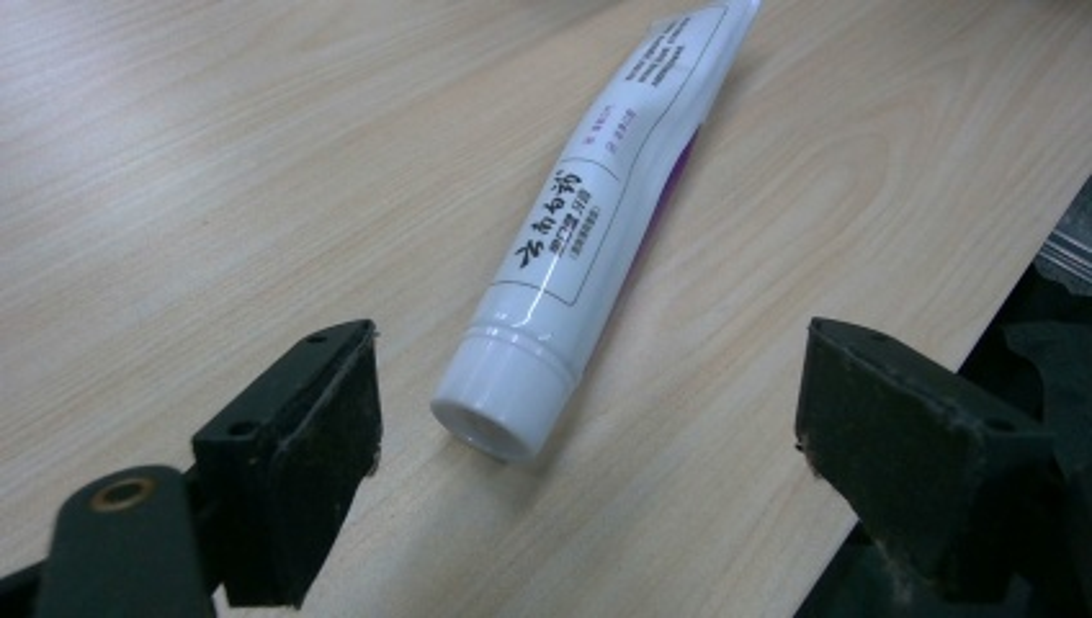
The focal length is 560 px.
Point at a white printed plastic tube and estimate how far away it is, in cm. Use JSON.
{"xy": [511, 379], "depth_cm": 11.7}
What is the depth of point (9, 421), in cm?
13.1
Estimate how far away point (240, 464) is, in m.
0.06
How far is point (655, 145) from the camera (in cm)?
16.5
